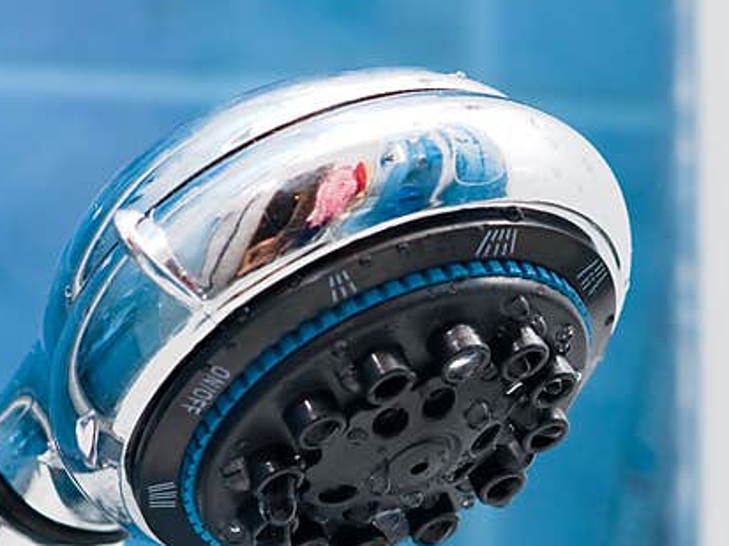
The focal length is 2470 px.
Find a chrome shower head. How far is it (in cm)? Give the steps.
Location: (318, 322)
Opposite edges: (0, 470), (615, 184)
Size in the image = √((615 − 0)² + (470 − 184)²) = 678 px
Actual size ≈ 8.7 cm
Depth = focal length × actual size / size in the image = 2470 × 8.7 / 678 = 31.7 cm
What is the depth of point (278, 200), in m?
0.308
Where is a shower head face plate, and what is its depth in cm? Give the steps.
Location: (376, 396)
Opposite edges: (150, 523), (602, 265)
Size in the image = √((602 − 150)² + (523 − 265)²) = 520 px
Actual size ≈ 6.8 cm
Depth = focal length × actual size / size in the image = 2470 × 6.8 / 520 = 32.3 cm
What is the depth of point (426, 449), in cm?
32.6
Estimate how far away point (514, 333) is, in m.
0.322
